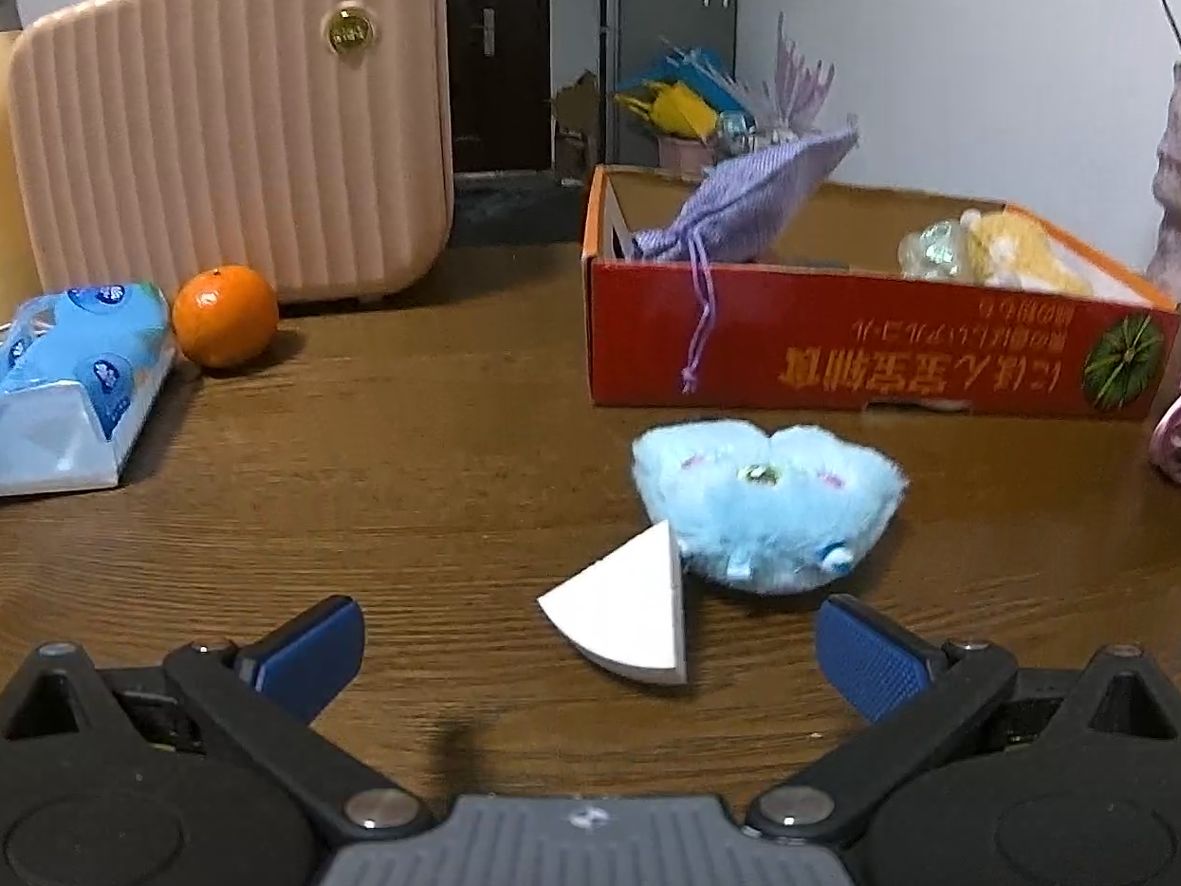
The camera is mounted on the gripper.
**Question:** In this picture, how far from the camera is the blue plush toy (m)? Not visible? Then just say "N/A".
**Answer:** approx. 0.205 metres

**Question:** Can you see the yellow plush toy?
**Answer:** yes

**Question:** Is a blue tissue pack in the frame?
**Answer:** yes

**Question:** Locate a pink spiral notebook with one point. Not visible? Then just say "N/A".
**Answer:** N/A

